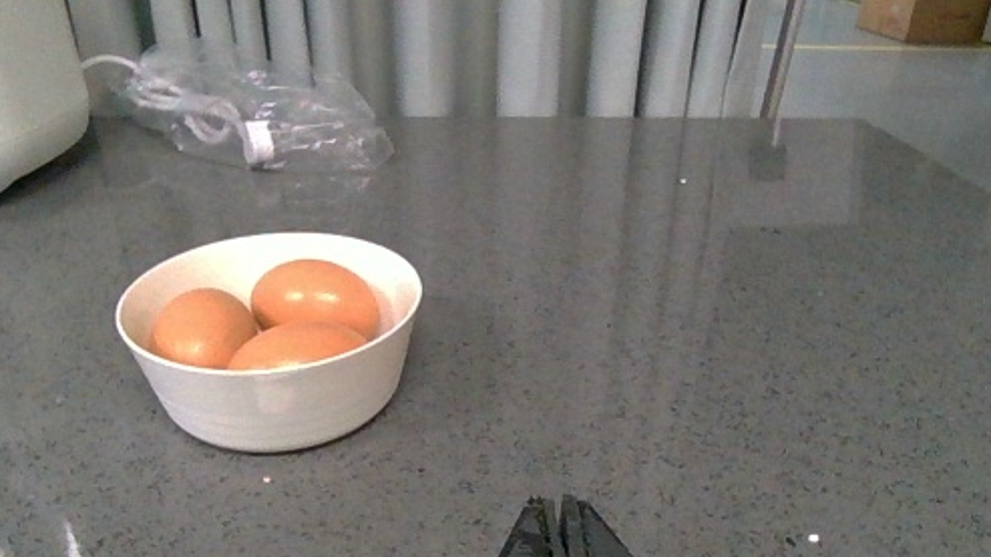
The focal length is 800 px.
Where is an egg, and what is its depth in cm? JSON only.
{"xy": [300, 288], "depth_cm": 34.5}
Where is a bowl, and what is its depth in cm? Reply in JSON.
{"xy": [304, 405], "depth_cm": 29.1}
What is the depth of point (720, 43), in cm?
71.5
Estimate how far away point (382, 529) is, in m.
0.279
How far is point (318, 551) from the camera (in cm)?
27.0
